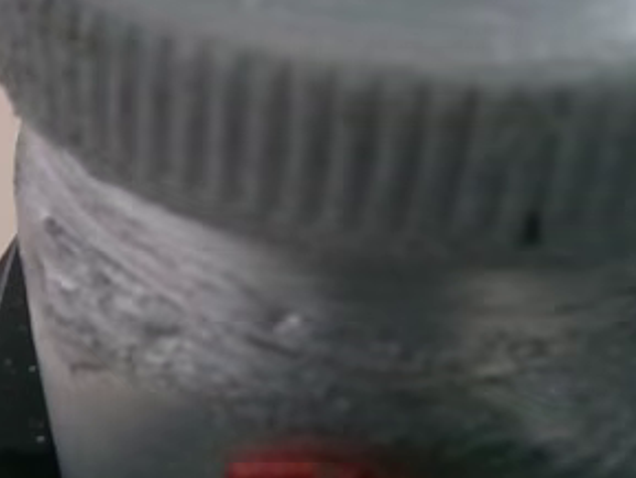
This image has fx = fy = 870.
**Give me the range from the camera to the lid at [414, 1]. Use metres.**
The depth is 0.052 m.

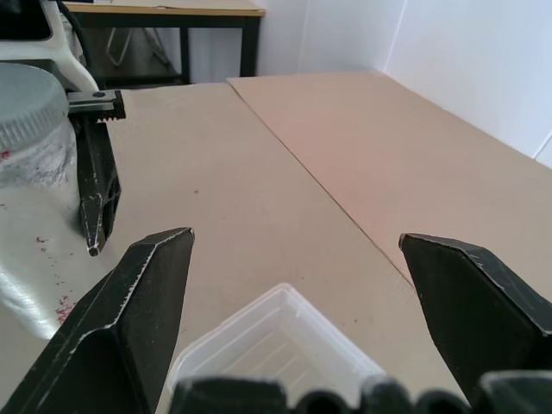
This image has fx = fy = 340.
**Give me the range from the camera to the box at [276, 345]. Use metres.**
The depth is 0.252 m.

